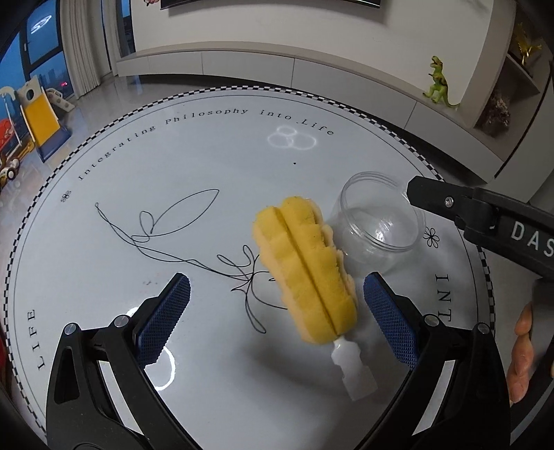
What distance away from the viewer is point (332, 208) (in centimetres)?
22.7

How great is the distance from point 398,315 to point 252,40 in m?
1.653

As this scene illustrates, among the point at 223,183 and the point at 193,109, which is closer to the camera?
the point at 223,183

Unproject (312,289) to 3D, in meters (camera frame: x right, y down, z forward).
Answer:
(0.021, 0.043, 0.129)

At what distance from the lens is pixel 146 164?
0.246m

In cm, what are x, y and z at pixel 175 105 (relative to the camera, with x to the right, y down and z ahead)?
(-20.8, -23.4, 34.8)

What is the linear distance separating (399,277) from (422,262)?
42 millimetres

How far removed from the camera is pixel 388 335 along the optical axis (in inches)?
2.95

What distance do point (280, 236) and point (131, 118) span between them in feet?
1.365

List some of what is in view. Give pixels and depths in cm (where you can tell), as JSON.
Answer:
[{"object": "short white plastic handle", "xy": [353, 371], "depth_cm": 13.5}, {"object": "clear round plastic jar", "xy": [381, 225]}]

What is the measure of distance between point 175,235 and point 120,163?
0.577ft

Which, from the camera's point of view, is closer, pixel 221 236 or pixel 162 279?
pixel 162 279

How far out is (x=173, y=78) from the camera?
1584 millimetres

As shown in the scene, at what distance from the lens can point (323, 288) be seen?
0.423 feet

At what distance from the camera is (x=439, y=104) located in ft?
2.570

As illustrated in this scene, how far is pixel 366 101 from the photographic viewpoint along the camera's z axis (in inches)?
35.12

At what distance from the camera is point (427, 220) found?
231mm

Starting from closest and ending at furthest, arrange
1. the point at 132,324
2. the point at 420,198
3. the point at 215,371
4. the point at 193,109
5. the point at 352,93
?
the point at 132,324 → the point at 420,198 → the point at 215,371 → the point at 193,109 → the point at 352,93
